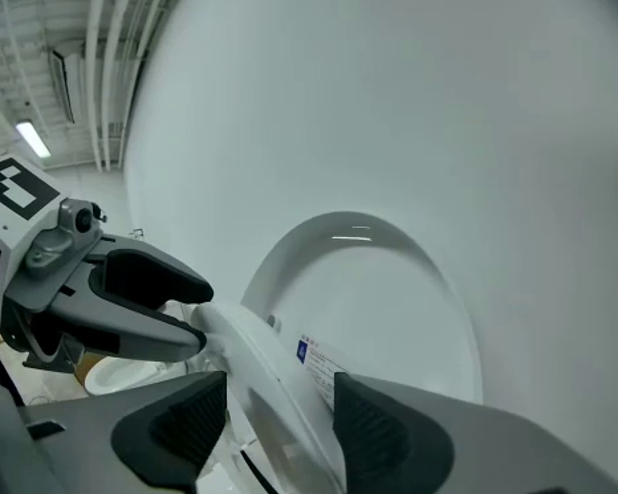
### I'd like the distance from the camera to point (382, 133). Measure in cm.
23.7 centimeters.

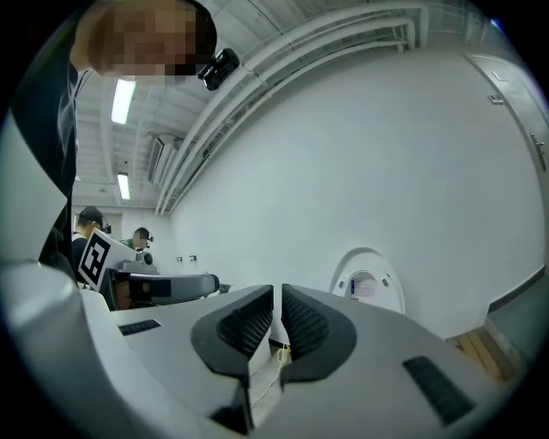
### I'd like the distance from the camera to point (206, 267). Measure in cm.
188.2 centimeters.

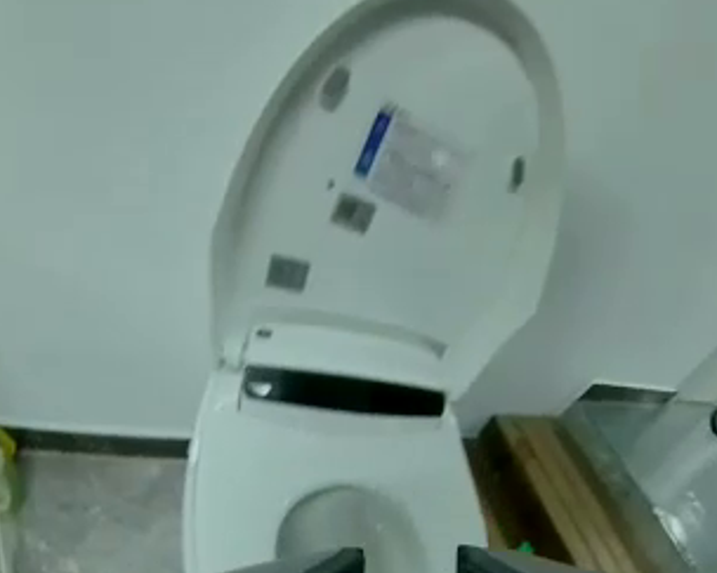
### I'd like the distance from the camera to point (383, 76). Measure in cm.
41.4 centimeters.

